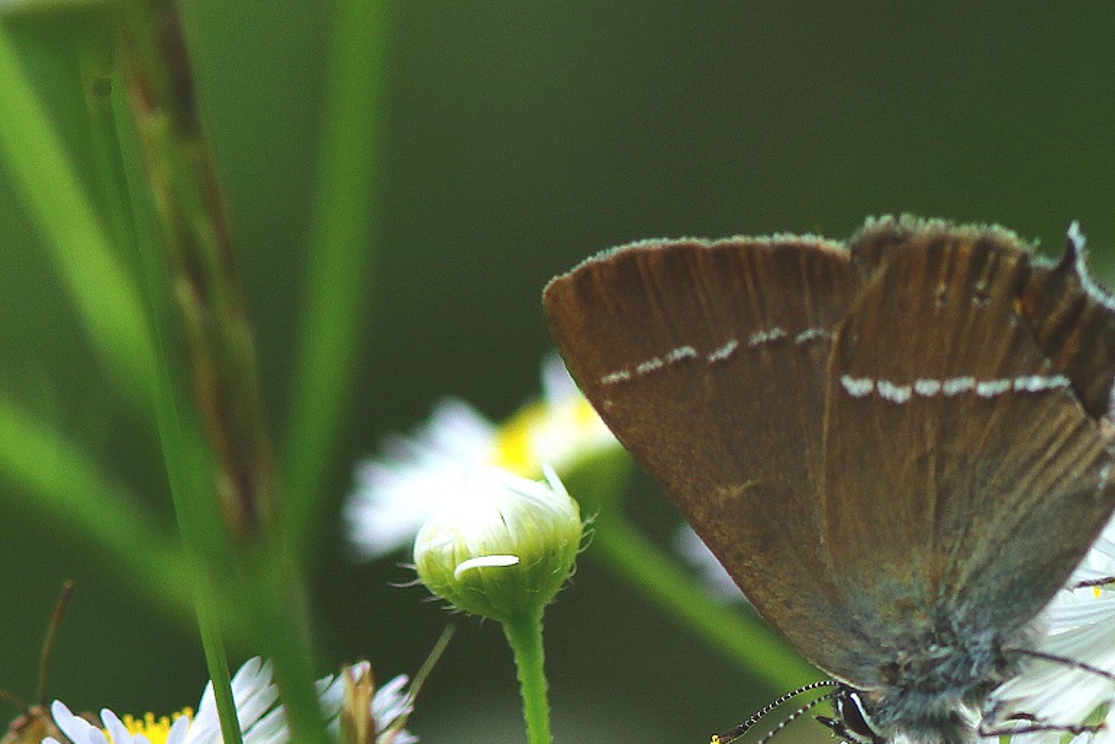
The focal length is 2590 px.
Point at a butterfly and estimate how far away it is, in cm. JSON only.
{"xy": [870, 444], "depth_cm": 9.7}
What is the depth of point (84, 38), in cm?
7.5
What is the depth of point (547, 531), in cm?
9.2
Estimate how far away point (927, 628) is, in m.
0.098
